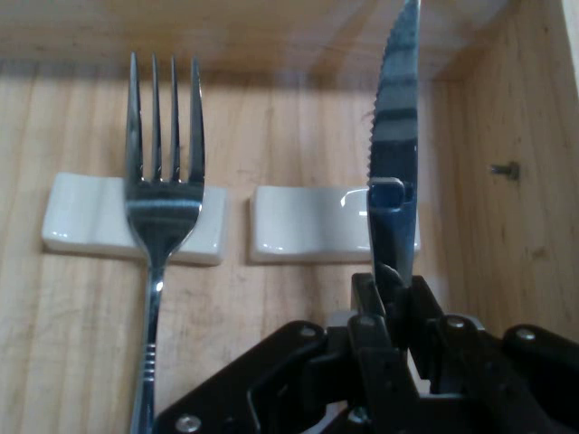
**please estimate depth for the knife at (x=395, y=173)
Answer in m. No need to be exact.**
0.17 m

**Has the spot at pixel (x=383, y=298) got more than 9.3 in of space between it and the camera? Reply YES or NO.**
NO

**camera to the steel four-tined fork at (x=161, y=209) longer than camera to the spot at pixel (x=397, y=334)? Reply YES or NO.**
YES

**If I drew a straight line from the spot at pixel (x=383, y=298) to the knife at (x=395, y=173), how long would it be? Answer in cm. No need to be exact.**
4 cm

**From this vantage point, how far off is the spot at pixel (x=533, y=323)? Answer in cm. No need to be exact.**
21 cm

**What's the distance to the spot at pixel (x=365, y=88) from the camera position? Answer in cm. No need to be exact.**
28 cm

